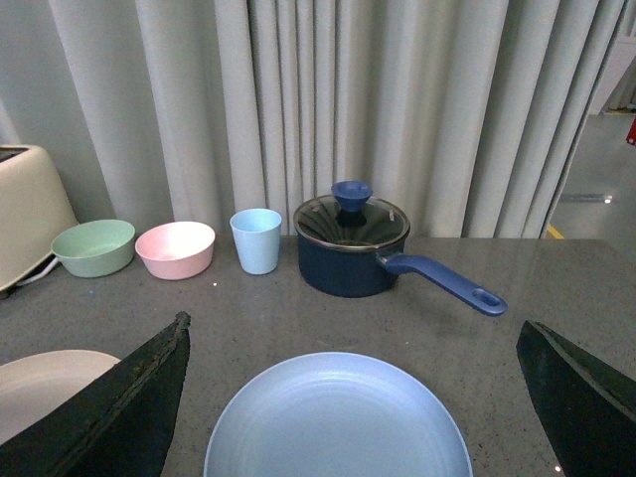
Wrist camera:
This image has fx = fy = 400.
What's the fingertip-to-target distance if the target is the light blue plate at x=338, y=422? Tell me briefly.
roughly 31.4cm

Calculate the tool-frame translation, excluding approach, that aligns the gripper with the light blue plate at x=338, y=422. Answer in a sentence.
It's 1.0cm right and 26.7cm down.

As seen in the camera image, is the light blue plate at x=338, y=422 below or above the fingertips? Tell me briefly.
The light blue plate at x=338, y=422 appears below the fingertips in the camera image.

